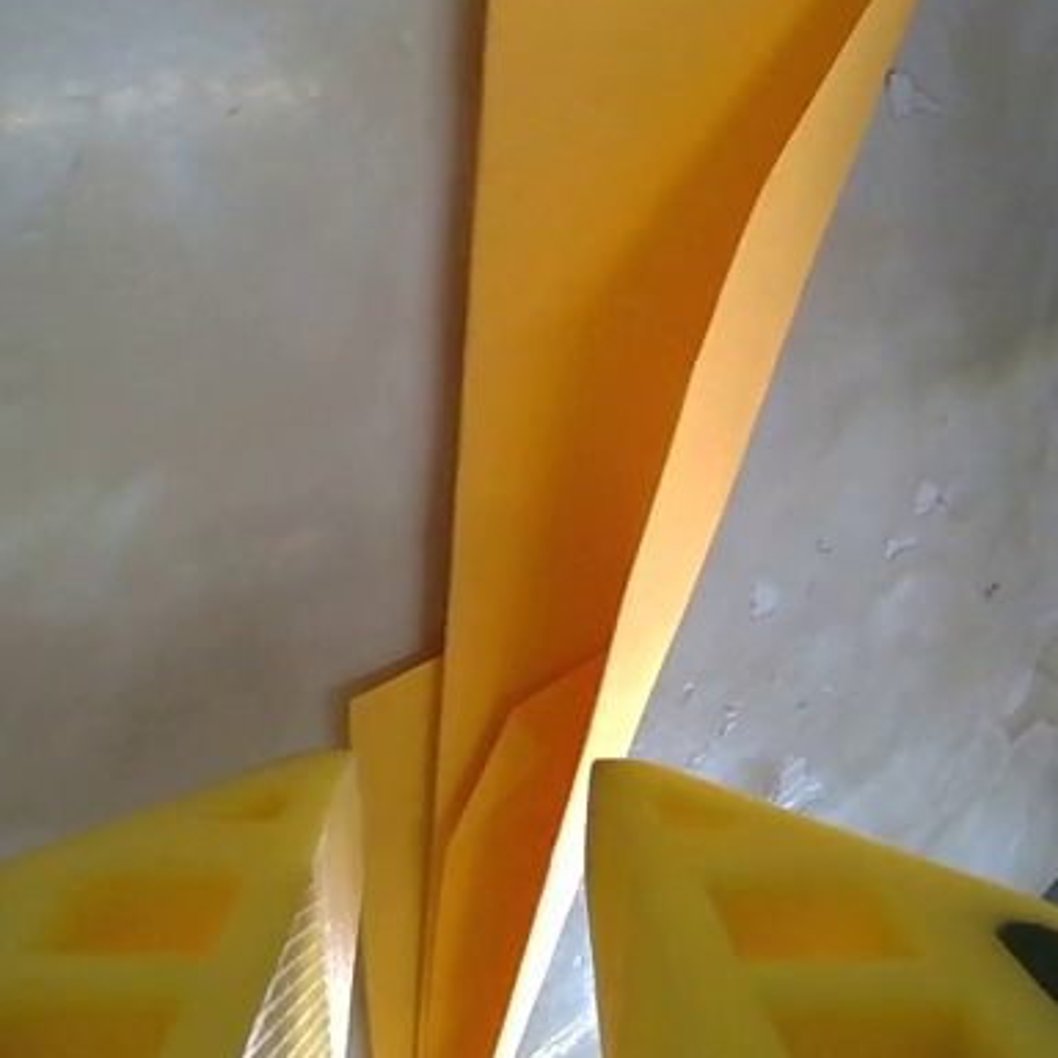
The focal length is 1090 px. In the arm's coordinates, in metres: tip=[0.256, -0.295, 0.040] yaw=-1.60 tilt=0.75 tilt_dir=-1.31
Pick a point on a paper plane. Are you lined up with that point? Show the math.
Paper plane: pixel (624, 296)
Going straight down, the gripper lands at: (305, 694)
Error right in the image ~ 0.042 m
Error up in the image ~ 0.038 m
Image right, in the arm's axes = (cos(yaw), sin(yaw)) = (cos(-1.60), sin(-1.60)) = (-0.029, -1.000)
Image up, in the arm's axes = (-sin(yaw), cos(yaw)) = (1.000, -0.029)
Move = error right * image right + error up * image up = 0.042 * (-0.029, -1.000) + 0.038 * (1.000, -0.029) = (0.037, -0.043) m
New position = tip + move = (0.256, -0.295) + (0.037, -0.043) = (0.293, -0.338) m
Length of the move = sqrt(0.037**2 + (-0.043)**2) = 0.057 m
Lined up (within 0.02 m)? 0.057 >= 0.02, so no
